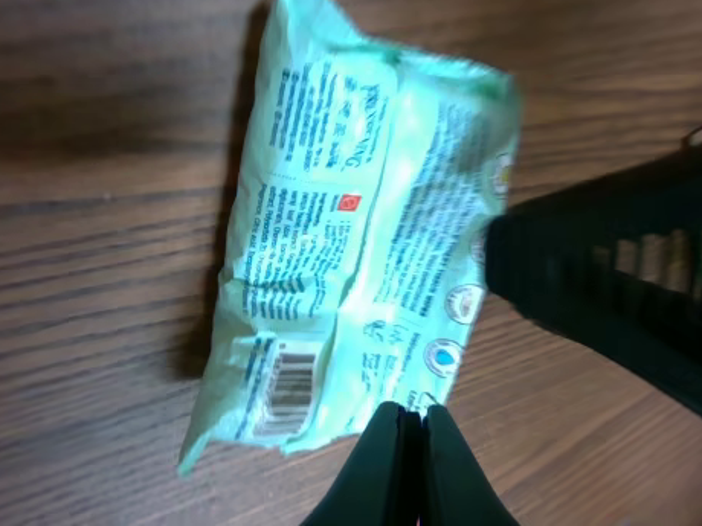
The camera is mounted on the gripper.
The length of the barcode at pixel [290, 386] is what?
2.2 cm

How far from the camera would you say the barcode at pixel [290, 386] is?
12.9 cm

